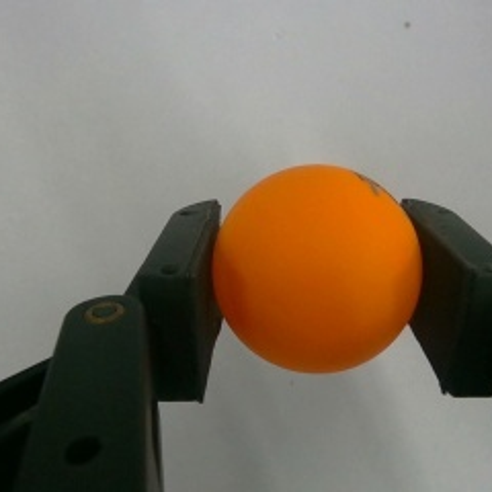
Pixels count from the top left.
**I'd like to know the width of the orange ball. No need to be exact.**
about 42 mm

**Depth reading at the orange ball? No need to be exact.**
about 84 mm

